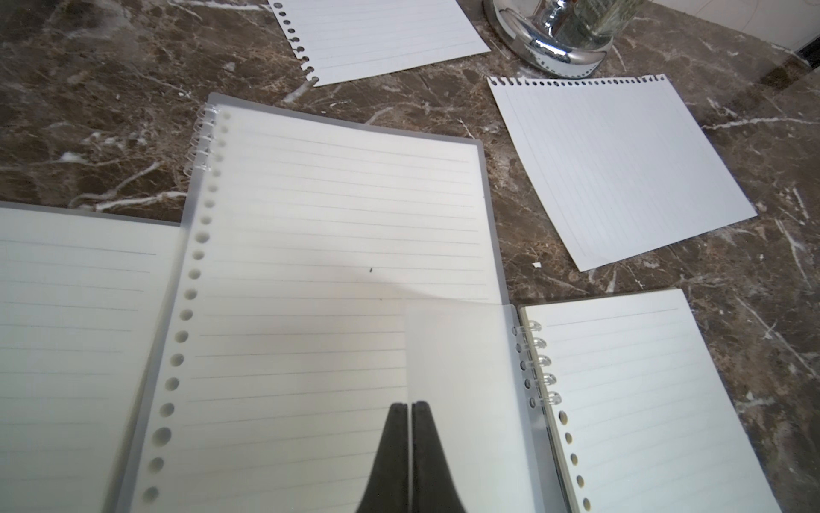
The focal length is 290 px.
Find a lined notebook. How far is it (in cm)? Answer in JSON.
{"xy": [354, 39], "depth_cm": 23.9}
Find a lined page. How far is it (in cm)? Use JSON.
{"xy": [83, 268], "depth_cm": 13.7}
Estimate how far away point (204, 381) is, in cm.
13.3
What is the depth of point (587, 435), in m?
0.17
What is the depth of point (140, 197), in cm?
15.9
